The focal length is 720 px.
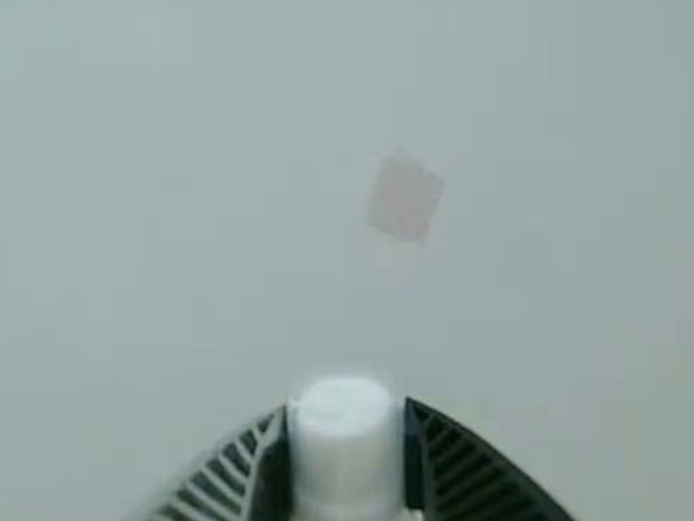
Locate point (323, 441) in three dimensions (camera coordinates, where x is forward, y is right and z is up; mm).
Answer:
(113, -4, -28)

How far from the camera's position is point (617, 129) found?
21.76 inches

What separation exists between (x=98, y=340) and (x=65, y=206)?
9.8cm

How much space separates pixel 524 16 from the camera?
0.518 m

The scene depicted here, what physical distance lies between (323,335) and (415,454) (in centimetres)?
45.2

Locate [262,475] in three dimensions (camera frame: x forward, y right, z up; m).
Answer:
(0.103, -0.012, -0.031)

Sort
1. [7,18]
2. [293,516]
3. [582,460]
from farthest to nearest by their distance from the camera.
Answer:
1. [582,460]
2. [7,18]
3. [293,516]

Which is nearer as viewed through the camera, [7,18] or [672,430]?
[7,18]

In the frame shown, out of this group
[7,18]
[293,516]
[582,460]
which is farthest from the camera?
[582,460]

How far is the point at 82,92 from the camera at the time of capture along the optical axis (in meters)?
0.491

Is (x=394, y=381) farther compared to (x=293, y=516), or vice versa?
(x=394, y=381)

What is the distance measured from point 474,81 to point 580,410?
0.991ft

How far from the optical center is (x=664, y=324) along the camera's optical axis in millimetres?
613

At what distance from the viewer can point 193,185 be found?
51.9 centimetres

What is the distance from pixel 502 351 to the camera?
59.5 cm

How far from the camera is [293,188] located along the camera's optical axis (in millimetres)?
531

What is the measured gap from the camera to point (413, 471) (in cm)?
11.6

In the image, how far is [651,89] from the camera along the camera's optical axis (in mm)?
546

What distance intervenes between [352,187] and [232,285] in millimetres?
115

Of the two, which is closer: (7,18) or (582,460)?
(7,18)

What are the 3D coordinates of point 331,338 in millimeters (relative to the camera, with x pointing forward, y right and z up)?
(567, -12, -61)

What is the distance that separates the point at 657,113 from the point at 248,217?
322mm

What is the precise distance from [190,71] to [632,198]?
1.142 feet
